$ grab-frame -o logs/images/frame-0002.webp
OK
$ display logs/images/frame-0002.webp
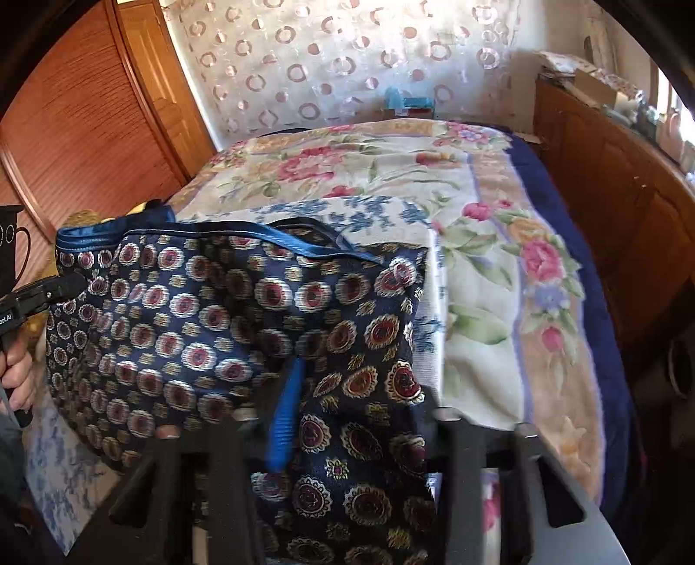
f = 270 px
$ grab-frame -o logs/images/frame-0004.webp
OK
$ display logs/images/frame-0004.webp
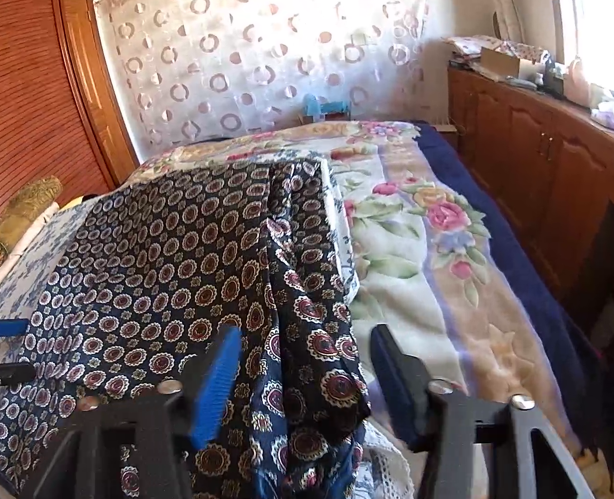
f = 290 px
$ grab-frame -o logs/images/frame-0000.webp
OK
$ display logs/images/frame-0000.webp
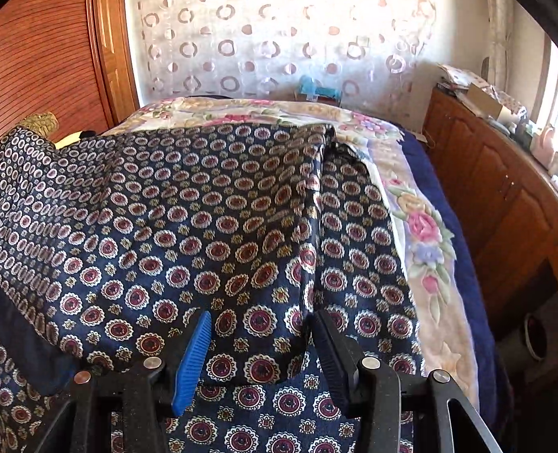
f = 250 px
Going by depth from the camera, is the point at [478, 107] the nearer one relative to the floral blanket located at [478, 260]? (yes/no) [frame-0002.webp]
No
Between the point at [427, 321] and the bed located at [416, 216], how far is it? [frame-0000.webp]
They're about 333 millimeters apart.
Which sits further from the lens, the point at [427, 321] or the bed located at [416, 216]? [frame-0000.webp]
I'd go with the bed located at [416, 216].
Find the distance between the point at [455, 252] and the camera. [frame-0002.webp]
Maybe 549 millimeters.
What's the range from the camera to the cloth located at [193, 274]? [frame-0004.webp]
Maybe 219 millimeters.
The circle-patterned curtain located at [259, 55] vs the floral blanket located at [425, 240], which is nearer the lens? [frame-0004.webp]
The floral blanket is closer to the camera.
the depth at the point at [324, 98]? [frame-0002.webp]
Its depth is about 1452 millimeters.
